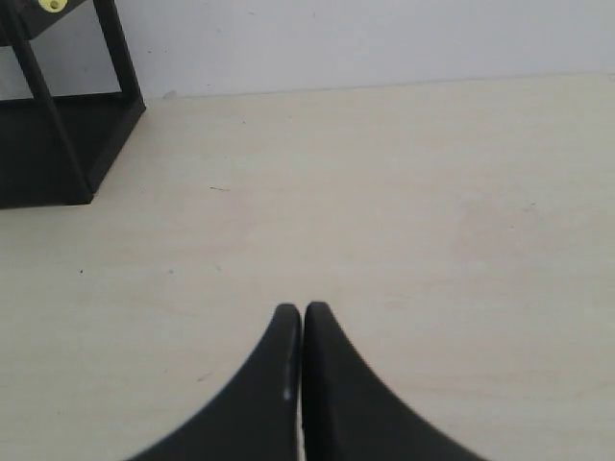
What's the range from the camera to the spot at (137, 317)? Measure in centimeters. Looks like 35.2 cm.
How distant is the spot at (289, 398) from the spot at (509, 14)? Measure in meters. They're about 0.648 m apart.
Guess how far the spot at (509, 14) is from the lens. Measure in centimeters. Roughly 60.2 cm.
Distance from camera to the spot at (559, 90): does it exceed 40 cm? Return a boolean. true
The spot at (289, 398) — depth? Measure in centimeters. The spot at (289, 398) sits about 7.6 cm away.
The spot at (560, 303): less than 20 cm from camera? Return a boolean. false
